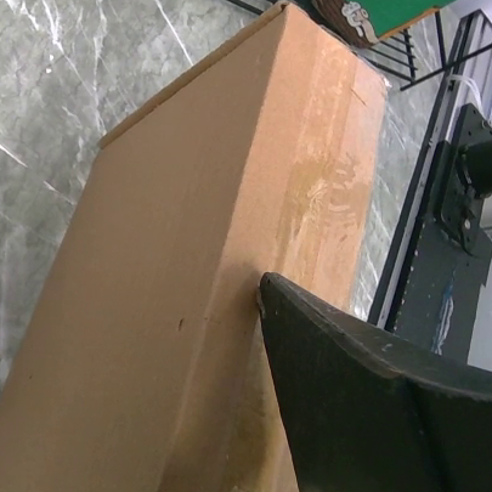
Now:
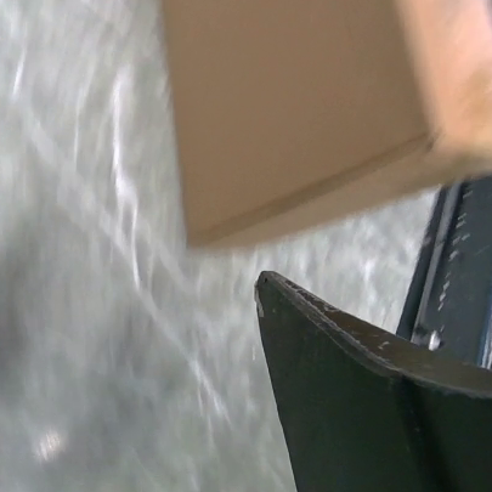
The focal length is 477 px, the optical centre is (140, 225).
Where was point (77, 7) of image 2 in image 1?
out of view
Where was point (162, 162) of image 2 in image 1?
hidden
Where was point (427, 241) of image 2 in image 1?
hidden
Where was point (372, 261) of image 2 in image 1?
hidden
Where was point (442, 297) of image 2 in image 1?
hidden
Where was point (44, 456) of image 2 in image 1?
out of view
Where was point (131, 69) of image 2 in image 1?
[26, 219]
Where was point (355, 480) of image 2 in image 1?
on the gripper
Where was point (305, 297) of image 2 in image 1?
on the gripper
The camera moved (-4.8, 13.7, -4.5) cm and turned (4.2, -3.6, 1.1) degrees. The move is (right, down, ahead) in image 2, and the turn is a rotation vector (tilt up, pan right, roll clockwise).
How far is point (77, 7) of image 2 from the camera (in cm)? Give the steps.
Match in image 1: out of view, so can't triangulate
Depth ≈ 35.0 cm
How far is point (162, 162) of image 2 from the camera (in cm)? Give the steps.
Match in image 1: hidden, so can't triangulate
Depth ≈ 34.6 cm
